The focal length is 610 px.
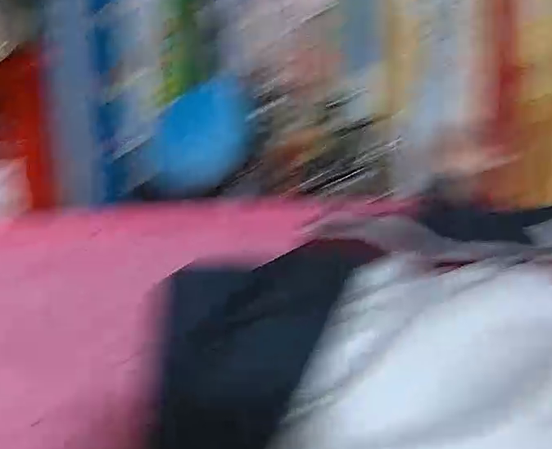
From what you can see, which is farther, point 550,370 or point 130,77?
point 130,77

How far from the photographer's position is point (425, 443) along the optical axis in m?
0.185

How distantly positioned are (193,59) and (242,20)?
4.7 centimetres

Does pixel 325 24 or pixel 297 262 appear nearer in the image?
pixel 297 262

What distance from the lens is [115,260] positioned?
36.6 cm

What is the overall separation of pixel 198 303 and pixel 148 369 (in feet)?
0.166

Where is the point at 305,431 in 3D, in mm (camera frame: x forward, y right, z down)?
(190, 10, 66)

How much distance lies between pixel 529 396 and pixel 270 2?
33.0 cm

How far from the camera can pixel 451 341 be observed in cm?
22.4

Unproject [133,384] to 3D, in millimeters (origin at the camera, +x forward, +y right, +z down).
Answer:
(256, -62, 69)

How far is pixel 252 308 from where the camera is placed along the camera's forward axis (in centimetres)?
24.7

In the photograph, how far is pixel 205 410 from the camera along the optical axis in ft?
0.663

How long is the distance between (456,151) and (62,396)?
34.6 cm

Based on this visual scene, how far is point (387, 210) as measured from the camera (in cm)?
42.1

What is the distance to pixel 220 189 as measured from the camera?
433mm

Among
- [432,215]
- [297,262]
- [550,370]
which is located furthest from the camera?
[432,215]

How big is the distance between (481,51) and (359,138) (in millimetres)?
123

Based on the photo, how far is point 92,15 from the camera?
387 mm

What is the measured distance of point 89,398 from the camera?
0.245m

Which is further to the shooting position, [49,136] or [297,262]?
[49,136]

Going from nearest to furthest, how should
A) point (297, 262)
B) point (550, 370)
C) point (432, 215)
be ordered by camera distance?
1. point (550, 370)
2. point (297, 262)
3. point (432, 215)

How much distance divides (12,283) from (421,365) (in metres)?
0.243

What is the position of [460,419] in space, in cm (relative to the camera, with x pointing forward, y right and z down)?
(19.4, 6.4, 6.3)
